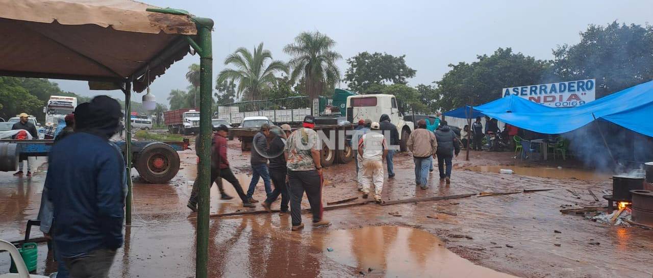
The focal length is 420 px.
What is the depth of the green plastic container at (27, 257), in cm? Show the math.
Opposite edges: (29, 241), (29, 273)
Actual size ≈ 28.1 cm
Size in the image = 273 - 241 = 32 px
Depth = focal length × actual size / size in the image = 420 × 28.1 / 32 = 368.8 cm
